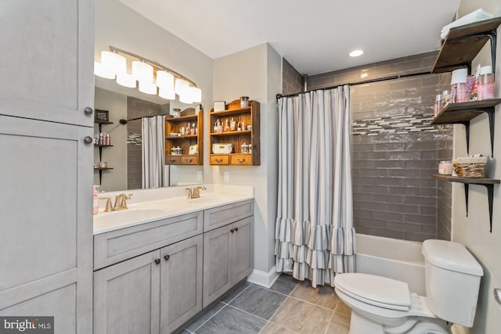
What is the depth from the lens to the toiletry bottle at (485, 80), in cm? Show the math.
Opposite edges: (485, 65), (486, 99)
Real span across the line of sight ≈ 17.2 cm
Span in pixels = √((486 − 485)² + (99 − 65)²) = 34 px
Focal length ≈ 220 px
Distance from the camera = focal length × real span ÷ span in pixels = 220 × 17.2 ÷ 34 = 111.3 cm
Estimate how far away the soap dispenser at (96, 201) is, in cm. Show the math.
Opposite edges: (96, 185), (95, 214)
Real span across the line of sight ≈ 20.0 cm
Span in pixels = √((96 − 95)² + (214 − 185)²) = 29 px
Distance from the camera = focal length × real span ÷ span in pixels = 220 × 20.0 ÷ 29 = 151.7 cm
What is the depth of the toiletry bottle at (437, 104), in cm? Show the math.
Opposite edges: (438, 94), (436, 116)
Real span across the line of sight ≈ 15.2 cm
Span in pixels = √((438 − 436)² + (116 − 94)²) = 22 px
Distance from the camera = focal length × real span ÷ span in pixels = 220 × 15.2 ÷ 22 = 152.0 cm
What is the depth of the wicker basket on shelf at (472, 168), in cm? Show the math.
Opposite edges: (452, 161), (487, 161)
Real span across the line of sight ≈ 19.0 cm
Span in pixels = 487 − 452 = 35 px
Distance from the camera = focal length × real span ÷ span in pixels = 220 × 19.0 ÷ 35 = 119.4 cm
